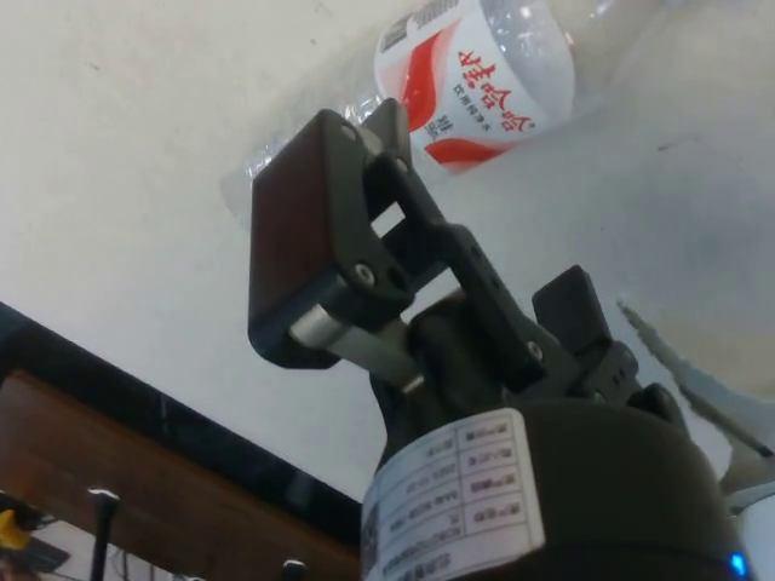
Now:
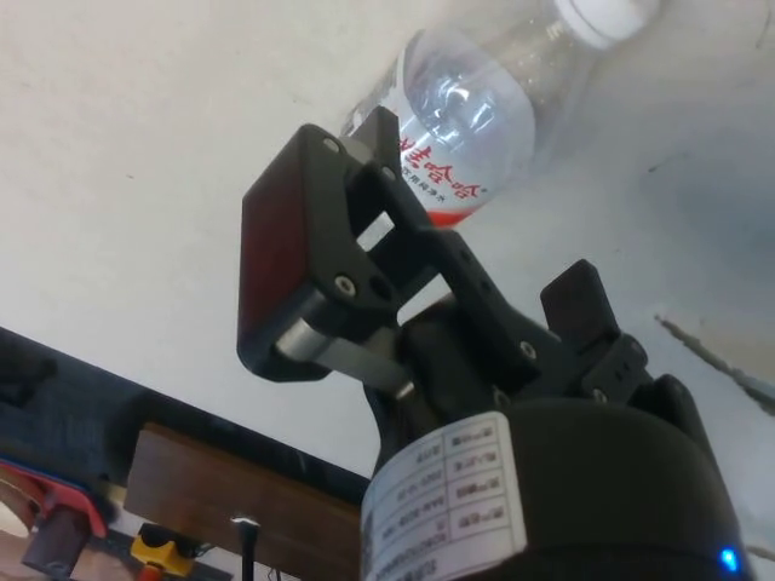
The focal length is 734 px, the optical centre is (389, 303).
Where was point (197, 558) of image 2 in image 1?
[35, 532]
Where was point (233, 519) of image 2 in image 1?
[90, 490]
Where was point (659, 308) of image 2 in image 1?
[624, 294]
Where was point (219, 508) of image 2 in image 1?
[77, 476]
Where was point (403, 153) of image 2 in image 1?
[462, 69]
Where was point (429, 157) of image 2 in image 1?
[489, 77]
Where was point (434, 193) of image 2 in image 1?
[481, 119]
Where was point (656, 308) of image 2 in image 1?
[622, 294]
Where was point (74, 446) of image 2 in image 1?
out of view
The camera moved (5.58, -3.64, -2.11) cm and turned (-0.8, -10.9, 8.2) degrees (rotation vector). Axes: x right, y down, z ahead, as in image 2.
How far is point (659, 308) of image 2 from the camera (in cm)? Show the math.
In image 1: (624, 294)
Lens distortion: small
Without the rotation = (624, 294) rotated by (0.8, 10.9, -8.2) degrees = (785, 236)
Shift in x = 785 - 659 = 126 px
Pixels from centre = 785 - 389 = 396 px
Depth = (focal length * move right - pixels from centre * move ahead) / shift = (734 * 5.58 - 396 * (-2.11)) / 126 = (4095.72 - (-835.56)) / 126 = 4931.28 / 126 = 39.1 cm
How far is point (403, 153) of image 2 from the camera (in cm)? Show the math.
In image 1: (462, 69)
Lens distortion: small
Without the rotation = (462, 69) rotated by (0.8, 10.9, -8.2) degrees = (571, 31)
Shift in x = 571 - 403 = 168 px
Pixels from centre = 571 - 389 = 182 px
Depth = (focal length * move right - pixels from centre * move ahead) / shift = (734 * 5.58 - 182 * (-2.11)) / 168 = (4095.72 - (-384.02)) / 168 = 4479.74 / 168 = 26.7 cm
